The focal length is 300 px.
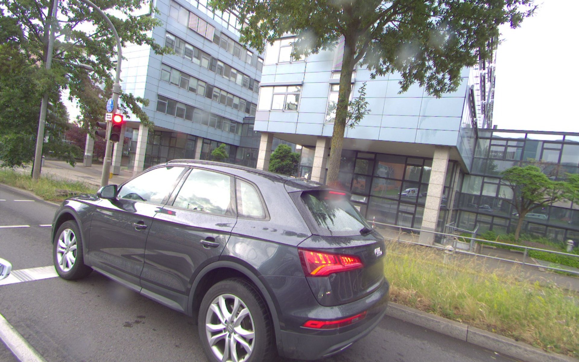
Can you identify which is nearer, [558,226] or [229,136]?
[558,226]

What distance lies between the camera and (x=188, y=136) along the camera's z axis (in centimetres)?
3754

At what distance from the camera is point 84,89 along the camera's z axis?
1298 cm

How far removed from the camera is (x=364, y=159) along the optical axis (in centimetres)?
2455

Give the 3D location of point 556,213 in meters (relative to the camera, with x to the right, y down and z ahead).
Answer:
(21.96, 1.90, 24.58)

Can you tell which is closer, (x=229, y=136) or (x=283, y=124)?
(x=283, y=124)

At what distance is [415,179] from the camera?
2595 cm

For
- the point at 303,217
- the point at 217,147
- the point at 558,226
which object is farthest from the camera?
the point at 217,147

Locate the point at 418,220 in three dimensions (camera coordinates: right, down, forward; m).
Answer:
(9.48, 2.23, 22.17)

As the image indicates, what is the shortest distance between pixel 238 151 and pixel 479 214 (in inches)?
1256

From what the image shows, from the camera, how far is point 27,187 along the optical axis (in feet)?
36.6

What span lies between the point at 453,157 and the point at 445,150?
4.03 m

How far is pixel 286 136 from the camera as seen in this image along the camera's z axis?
2309cm

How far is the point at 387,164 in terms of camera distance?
77.2 feet

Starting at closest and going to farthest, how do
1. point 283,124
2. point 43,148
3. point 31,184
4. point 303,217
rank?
1. point 303,217
2. point 31,184
3. point 43,148
4. point 283,124

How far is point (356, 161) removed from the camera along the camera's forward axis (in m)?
25.0

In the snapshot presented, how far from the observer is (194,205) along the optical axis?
3.34m

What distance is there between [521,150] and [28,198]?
1317 inches

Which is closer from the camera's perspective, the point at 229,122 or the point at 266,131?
the point at 266,131

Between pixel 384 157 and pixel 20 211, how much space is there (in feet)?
71.3

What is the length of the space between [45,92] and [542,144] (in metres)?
33.9

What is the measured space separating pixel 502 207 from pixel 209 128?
33.6 m

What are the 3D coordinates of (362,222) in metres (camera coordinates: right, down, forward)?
(0.70, 0.31, 2.93)
